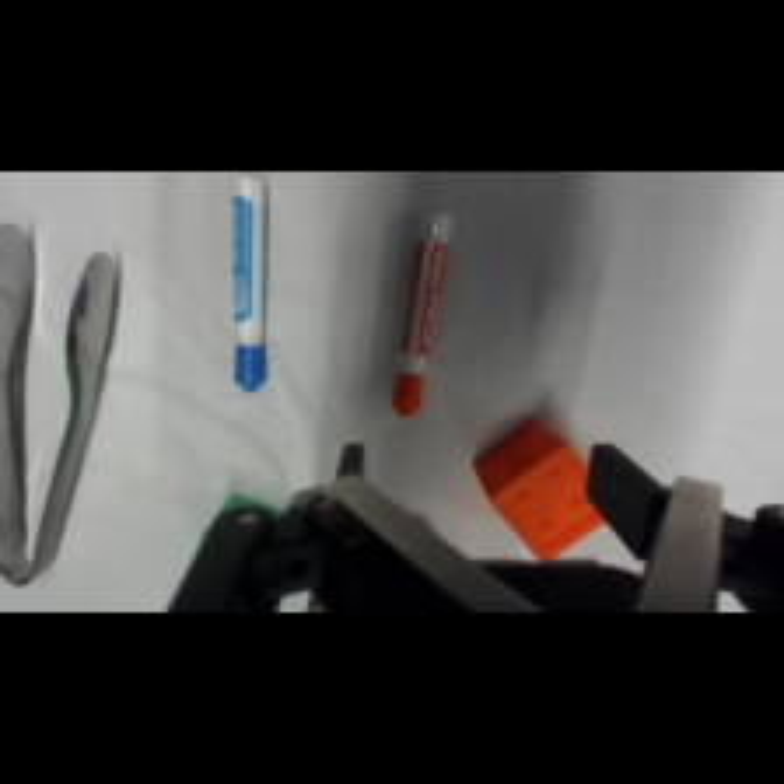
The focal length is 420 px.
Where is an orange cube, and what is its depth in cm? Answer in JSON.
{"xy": [537, 484], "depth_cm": 24.8}
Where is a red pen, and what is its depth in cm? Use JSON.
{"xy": [435, 239], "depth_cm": 24.7}
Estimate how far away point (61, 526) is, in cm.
30.1
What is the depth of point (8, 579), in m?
0.301
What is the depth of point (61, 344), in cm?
27.2
